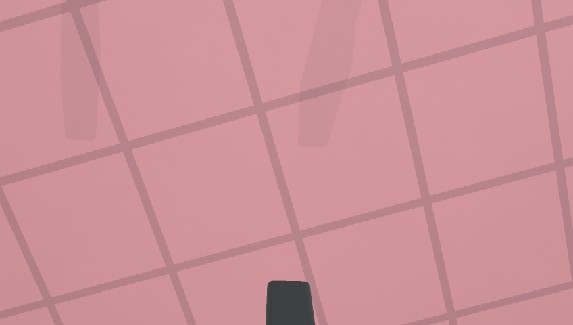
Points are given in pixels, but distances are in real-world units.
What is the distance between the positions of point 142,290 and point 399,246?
0.308 ft

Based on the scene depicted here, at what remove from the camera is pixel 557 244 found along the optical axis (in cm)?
17.6

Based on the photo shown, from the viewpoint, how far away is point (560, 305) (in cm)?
18.2

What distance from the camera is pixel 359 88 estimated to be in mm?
161

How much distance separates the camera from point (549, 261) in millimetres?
177

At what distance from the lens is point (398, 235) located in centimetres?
17.4

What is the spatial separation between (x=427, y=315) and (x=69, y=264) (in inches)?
5.17

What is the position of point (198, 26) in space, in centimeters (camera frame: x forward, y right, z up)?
(15.5, -2.8, 4.3)

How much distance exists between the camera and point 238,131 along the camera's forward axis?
164 mm

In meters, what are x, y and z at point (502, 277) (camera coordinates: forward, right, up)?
(0.179, 0.079, -0.042)

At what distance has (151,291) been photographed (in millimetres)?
178

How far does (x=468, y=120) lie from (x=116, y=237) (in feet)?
0.418

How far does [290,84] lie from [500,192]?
0.082 metres

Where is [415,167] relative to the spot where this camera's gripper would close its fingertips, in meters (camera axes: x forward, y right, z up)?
(0.058, 0.080, 0.033)

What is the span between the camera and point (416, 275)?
0.178 m

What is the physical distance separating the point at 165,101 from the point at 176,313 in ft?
0.255

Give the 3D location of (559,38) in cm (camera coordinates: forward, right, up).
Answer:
(15.8, 8.8, 4.0)

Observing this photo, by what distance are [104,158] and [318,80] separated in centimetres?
7.6

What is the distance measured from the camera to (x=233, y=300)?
0.179 metres

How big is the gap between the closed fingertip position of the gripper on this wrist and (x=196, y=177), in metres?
0.065
